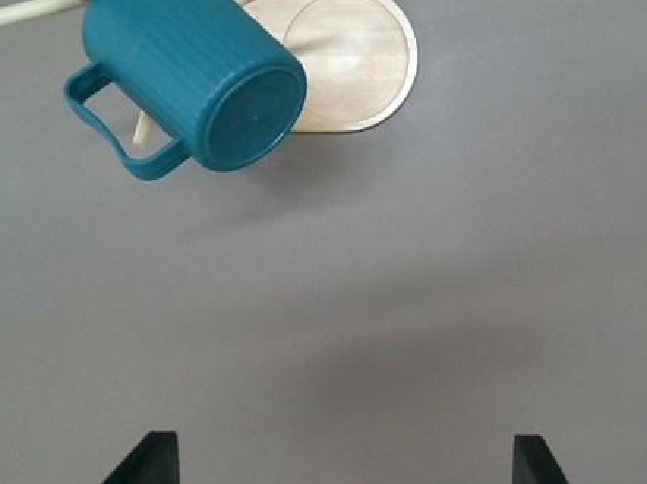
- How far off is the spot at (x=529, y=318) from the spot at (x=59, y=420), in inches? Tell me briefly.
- Around 19.6 in, point to point.
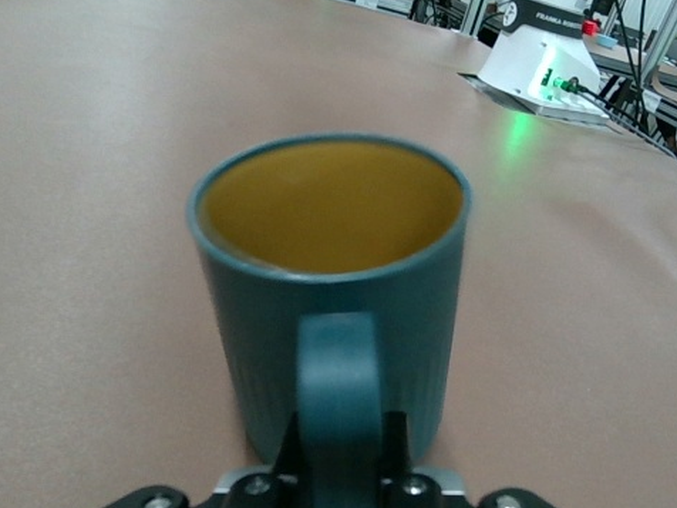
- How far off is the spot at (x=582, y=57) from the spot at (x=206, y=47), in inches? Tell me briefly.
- Around 22.3 in, point to point.
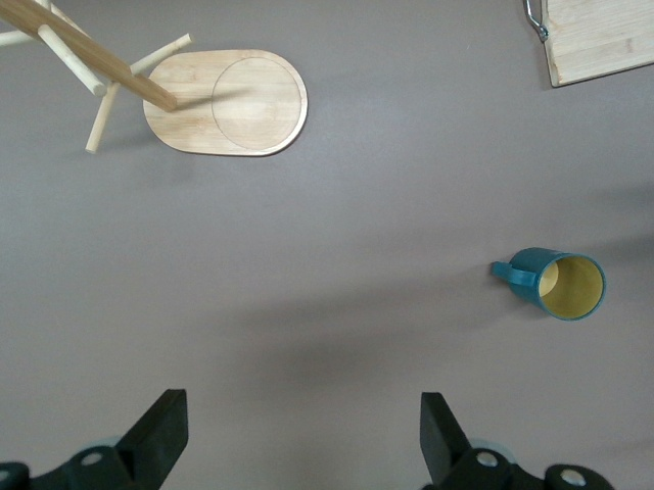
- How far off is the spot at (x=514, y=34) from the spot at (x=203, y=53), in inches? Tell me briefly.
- Around 16.1 in, point to point.
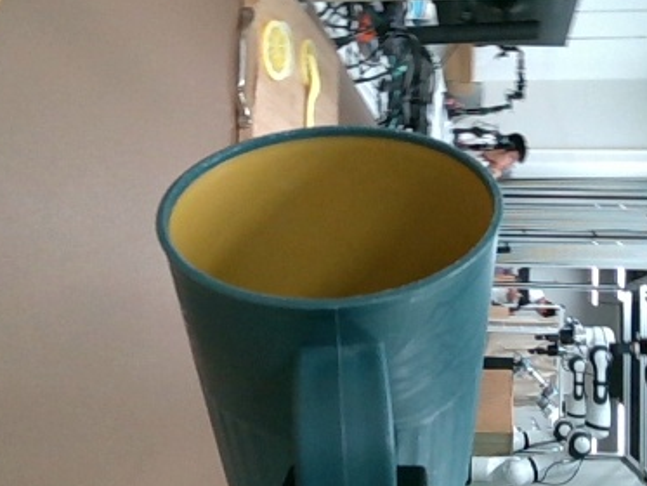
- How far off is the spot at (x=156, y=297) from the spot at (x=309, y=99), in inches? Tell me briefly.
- Around 15.2 in, point to point.
